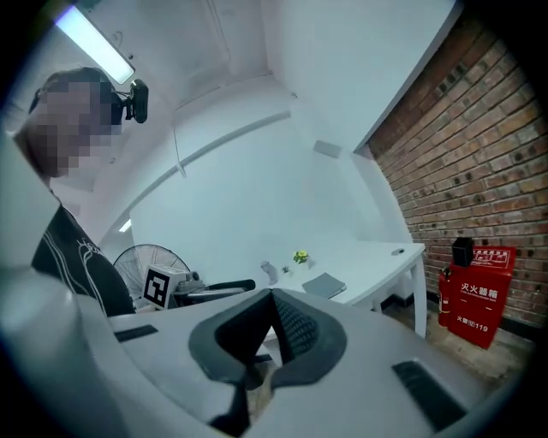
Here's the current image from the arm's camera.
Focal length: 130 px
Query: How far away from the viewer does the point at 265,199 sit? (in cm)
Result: The distance from the camera to the point at 265,199 is 101 centimeters.
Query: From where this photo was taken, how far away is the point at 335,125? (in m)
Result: In this image, the depth of the point at 335,125 is roughly 0.86 meters.
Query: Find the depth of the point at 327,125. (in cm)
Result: The point at 327,125 has a depth from the camera of 92 centimeters.
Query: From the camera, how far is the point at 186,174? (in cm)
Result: Measured from the camera, the point at 186,174 is 108 centimeters away.
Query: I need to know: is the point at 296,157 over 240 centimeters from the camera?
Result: nope
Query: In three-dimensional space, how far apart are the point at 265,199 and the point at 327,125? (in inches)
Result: The vector from the point at 265,199 to the point at 327,125 has a length of 33 inches.
